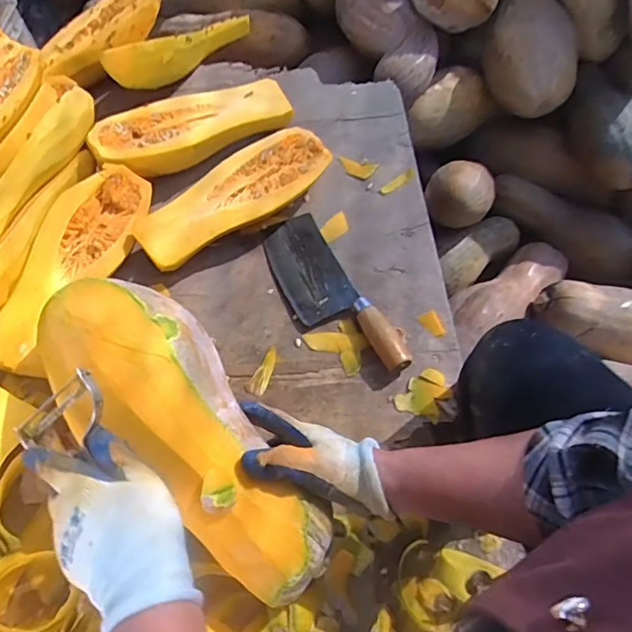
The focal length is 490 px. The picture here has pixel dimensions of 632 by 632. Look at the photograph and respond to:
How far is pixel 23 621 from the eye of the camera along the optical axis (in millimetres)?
468

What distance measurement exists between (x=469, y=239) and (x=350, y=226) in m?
0.30

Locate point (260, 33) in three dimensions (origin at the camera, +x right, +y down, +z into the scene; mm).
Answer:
(-118, -595, 1026)

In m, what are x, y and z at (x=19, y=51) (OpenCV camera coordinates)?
(-0.433, -0.387, 0.698)

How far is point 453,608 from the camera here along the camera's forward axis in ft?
2.44

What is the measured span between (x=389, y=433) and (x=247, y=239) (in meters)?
0.33

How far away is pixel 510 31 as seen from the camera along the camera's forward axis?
0.88 metres

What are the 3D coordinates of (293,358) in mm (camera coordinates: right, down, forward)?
(-29, 52, 609)

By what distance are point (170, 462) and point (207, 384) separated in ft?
0.25

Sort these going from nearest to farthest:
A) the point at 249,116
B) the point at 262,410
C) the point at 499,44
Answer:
the point at 262,410 → the point at 249,116 → the point at 499,44

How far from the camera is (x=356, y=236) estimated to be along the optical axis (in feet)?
2.28

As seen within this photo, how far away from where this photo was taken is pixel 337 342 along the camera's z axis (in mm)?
619

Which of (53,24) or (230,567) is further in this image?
(53,24)

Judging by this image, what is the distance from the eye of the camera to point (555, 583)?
25.8 centimetres

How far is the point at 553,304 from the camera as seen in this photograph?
0.81 m

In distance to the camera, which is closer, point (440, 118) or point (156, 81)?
point (156, 81)

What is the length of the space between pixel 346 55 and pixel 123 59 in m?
0.48

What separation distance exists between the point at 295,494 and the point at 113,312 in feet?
0.80

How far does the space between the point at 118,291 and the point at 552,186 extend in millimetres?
860

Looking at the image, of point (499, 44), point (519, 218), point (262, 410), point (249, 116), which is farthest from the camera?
point (519, 218)

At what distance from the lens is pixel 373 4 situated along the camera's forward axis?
3.138ft

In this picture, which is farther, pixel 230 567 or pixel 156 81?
pixel 156 81

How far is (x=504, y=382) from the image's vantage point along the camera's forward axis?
1.466 ft
